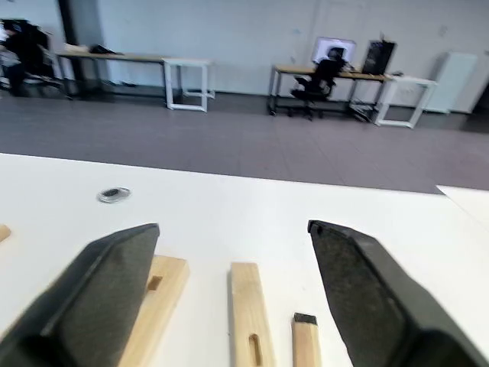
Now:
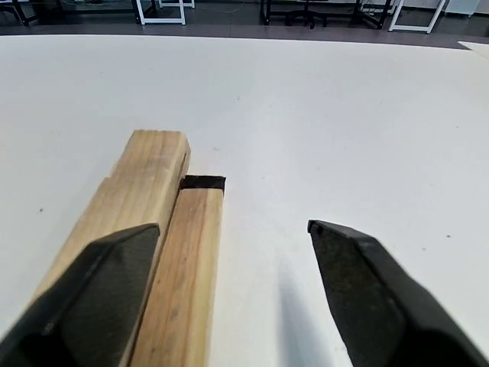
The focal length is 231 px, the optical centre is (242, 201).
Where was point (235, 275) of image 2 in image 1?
out of view
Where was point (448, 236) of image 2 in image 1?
hidden
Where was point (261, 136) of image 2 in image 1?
hidden
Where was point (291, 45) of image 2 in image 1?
[327, 191]
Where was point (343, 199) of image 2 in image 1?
hidden
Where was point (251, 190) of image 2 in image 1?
hidden
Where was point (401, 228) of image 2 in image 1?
hidden
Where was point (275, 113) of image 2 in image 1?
hidden
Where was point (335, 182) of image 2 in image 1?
hidden
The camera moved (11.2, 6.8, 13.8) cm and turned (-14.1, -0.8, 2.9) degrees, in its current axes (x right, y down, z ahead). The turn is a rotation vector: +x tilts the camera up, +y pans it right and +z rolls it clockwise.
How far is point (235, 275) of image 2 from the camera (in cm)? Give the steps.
Match in image 1: out of view, so can't triangulate
Depth by eye: about 11.7 cm
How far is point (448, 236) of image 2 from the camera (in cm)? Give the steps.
Match in image 1: hidden, so can't triangulate
Depth by eye: about 13.7 cm
